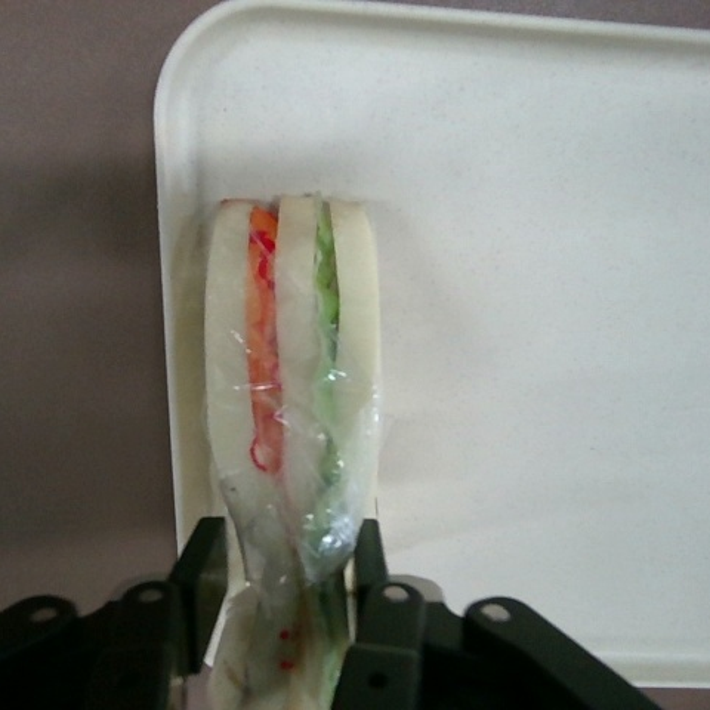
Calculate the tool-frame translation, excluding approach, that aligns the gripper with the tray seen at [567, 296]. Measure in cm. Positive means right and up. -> (9.5, 6.8)
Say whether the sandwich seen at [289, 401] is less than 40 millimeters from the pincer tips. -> no
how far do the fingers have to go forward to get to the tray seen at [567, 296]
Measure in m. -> 0.051
